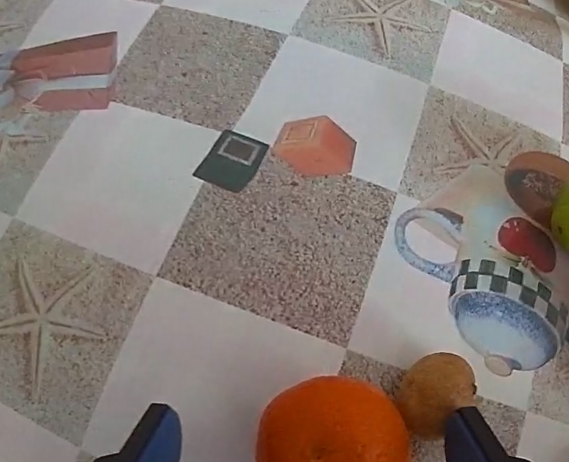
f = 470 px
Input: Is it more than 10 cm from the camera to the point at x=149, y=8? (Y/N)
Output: Y.
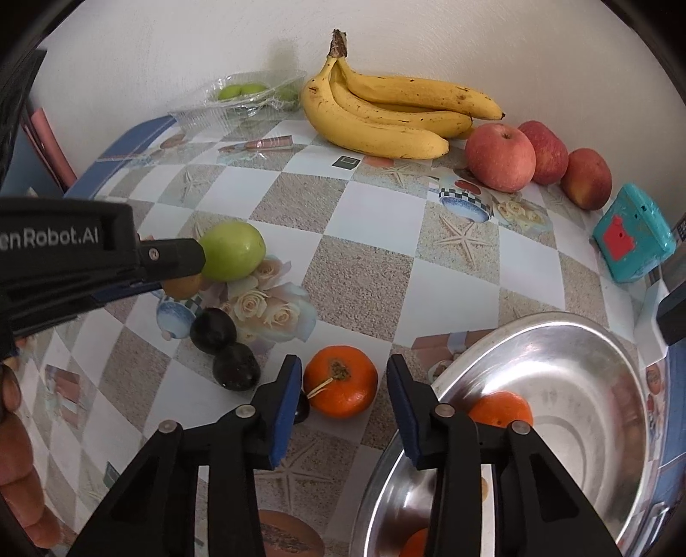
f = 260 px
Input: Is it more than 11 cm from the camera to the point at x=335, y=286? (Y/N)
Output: Y.
